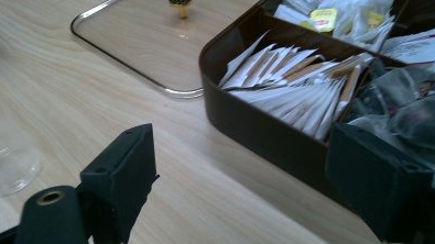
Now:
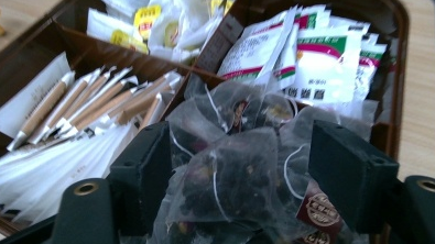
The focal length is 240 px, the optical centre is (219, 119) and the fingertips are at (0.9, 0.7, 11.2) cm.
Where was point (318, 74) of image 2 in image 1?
out of view
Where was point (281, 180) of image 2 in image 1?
out of view
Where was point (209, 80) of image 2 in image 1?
[389, 64]
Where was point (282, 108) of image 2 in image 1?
out of view
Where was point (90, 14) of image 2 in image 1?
[280, 8]
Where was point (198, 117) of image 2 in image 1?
[398, 84]
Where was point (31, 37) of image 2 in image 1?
[246, 18]
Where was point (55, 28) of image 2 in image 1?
[258, 14]
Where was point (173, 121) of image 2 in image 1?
[380, 83]
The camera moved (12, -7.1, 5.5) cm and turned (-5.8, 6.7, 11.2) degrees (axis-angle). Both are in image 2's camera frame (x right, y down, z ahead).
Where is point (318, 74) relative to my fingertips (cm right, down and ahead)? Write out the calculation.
Same point in image 1: out of view, so can't triangulate
Depth ≈ 17.0 cm
Right of the camera = (x - centre x) * depth / focal length = (318 - 219) * 17.0 / 240 = 7.0 cm
Down from the camera = (y - centre y) * depth / focal length = (74 - 119) * 17.0 / 240 = -3.2 cm
Offset = (right, down, depth) - fingertips = (7.0, -3.2, 17.0) - (0.9, 0.7, 11.2) = (6.1, -3.9, 5.8) cm
Between the fingers? no
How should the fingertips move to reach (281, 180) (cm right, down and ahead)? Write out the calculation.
Same point in image 1: out of view, so can't triangulate
Depth ≈ 11.9 cm
Right of the camera = (x - centre x) * depth / focal length = (281 - 219) * 11.9 / 240 = 3.1 cm
Down from the camera = (y - centre y) * depth / focal length = (180 - 119) * 11.9 / 240 = 3.0 cm
Offset = (right, down, depth) - fingertips = (3.1, 3.0, 11.9) - (0.9, 0.7, 11.2) = (2.2, 2.3, 0.7) cm
Between the fingers? no
